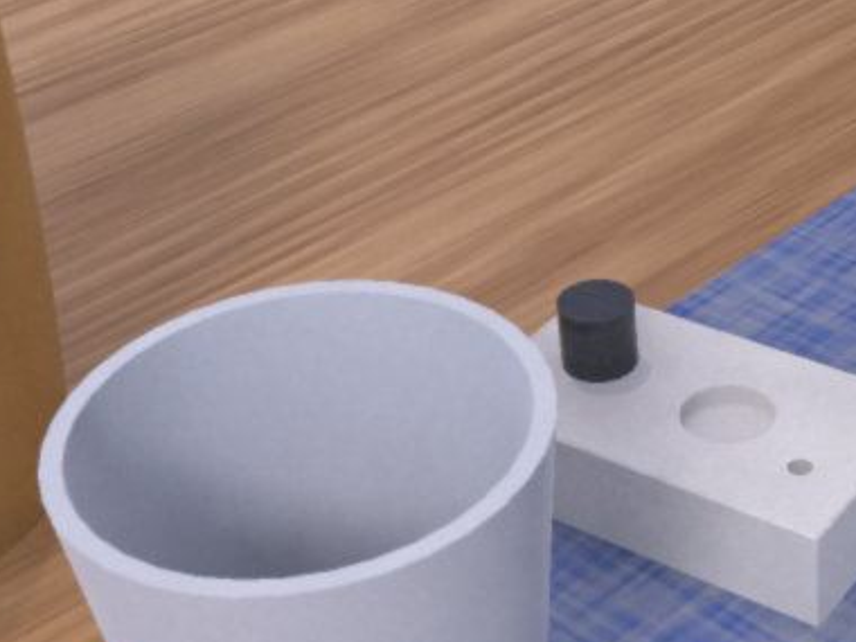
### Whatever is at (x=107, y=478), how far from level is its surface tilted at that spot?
83°

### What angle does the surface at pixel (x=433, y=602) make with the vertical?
6°

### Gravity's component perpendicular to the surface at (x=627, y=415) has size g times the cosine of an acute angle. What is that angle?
0°

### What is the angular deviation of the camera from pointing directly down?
57°

